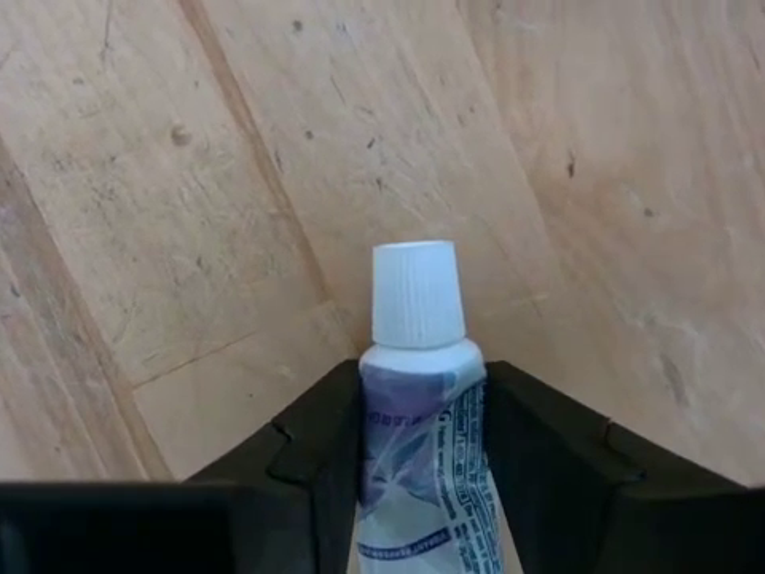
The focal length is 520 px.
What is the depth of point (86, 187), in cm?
9.6
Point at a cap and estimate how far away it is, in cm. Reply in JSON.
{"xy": [418, 297], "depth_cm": 8.9}
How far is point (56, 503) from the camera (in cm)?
3.5
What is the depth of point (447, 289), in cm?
9.1
